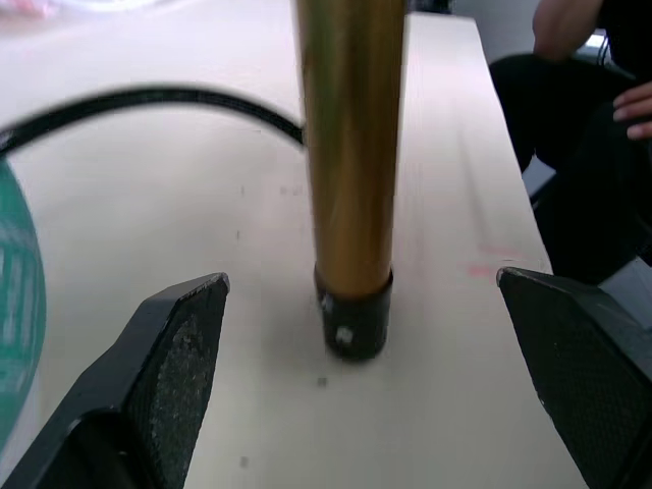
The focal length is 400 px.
(1) What's nearer the camera in this picture, the spot at pixel (386, 18) or the spot at pixel (455, 177)?
Solution: Going with the spot at pixel (386, 18).
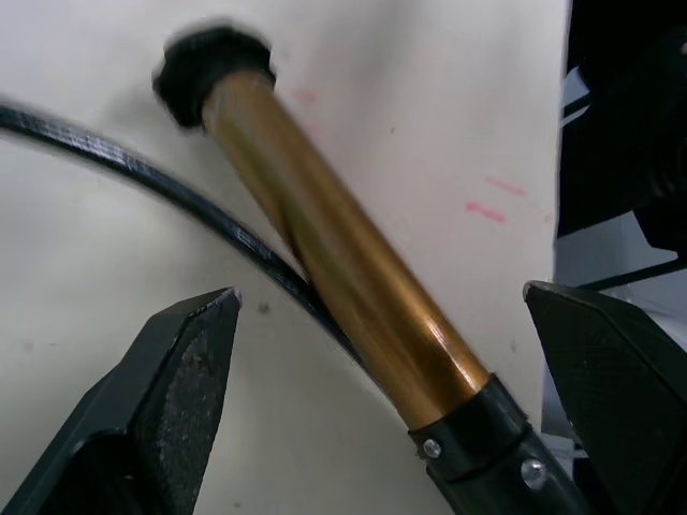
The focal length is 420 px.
(2) What's nearer the camera in this picture, the spot at pixel (433, 485) or the spot at pixel (637, 457)?
Solution: Going with the spot at pixel (637, 457).
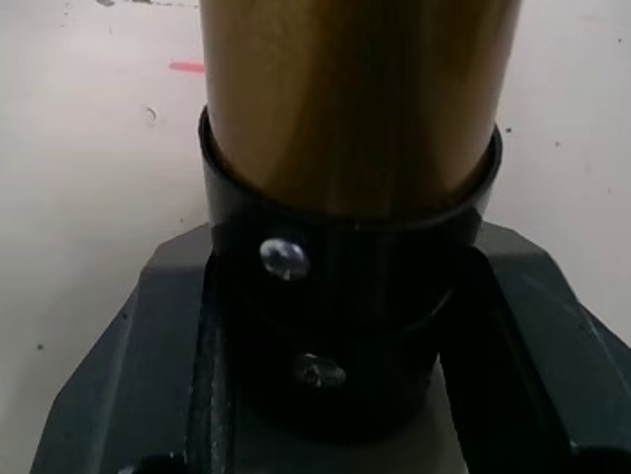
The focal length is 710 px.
(3) What's nearer the camera in this picture, the spot at pixel (224, 253) or the spot at pixel (38, 287)?
Solution: Going with the spot at pixel (224, 253).
